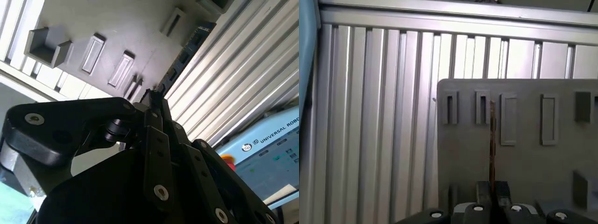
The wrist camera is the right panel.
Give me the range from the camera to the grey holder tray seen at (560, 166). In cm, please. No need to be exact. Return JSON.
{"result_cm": 29}

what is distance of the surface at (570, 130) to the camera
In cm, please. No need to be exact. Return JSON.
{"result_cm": 29}

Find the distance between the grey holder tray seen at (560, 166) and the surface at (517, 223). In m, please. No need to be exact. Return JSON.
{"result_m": 0.22}

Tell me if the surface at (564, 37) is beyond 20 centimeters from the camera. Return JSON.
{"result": true}

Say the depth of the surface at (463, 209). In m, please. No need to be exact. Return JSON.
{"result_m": 0.12}

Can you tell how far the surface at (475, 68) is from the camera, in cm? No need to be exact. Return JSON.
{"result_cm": 30}

